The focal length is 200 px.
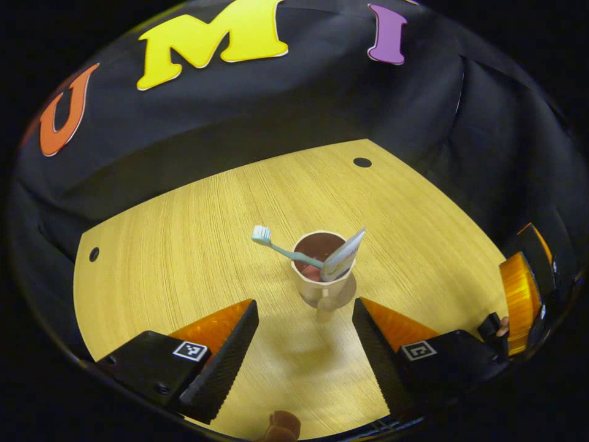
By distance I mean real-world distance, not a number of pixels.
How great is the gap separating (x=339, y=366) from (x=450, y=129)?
27.39 inches

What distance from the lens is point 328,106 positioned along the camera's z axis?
0.387 metres

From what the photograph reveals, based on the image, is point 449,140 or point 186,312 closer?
point 186,312

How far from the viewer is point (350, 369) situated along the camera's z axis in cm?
17.9

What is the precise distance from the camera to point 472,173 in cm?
45.3

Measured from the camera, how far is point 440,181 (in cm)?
56.2

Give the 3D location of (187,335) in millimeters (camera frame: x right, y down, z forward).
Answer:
(-60, 70, 78)

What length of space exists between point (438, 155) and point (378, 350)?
65.8 cm

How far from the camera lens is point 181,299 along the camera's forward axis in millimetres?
257

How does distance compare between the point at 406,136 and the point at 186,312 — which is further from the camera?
the point at 406,136

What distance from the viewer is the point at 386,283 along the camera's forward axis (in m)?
0.256

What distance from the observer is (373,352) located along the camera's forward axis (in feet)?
0.260

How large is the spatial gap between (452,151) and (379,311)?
0.656m

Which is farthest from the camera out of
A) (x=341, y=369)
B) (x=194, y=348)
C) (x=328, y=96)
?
(x=328, y=96)

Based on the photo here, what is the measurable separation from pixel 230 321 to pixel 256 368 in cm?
17.8

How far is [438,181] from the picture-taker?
56.3cm

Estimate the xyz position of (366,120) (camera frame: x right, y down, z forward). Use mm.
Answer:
(180, -298, 420)

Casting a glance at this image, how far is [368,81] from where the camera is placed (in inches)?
12.98

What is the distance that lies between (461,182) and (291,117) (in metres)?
0.640

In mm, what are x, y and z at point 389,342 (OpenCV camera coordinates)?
(47, 70, 72)

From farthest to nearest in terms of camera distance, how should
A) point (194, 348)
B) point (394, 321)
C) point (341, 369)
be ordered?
point (341, 369)
point (394, 321)
point (194, 348)

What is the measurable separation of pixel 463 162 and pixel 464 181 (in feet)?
0.280
